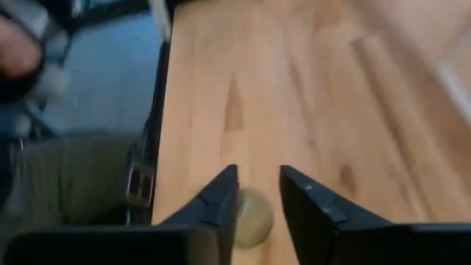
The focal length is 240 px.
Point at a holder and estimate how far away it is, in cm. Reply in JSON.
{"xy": [250, 220], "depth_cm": 27.9}
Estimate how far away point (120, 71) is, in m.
0.466
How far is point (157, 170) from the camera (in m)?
0.340
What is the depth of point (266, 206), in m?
0.284
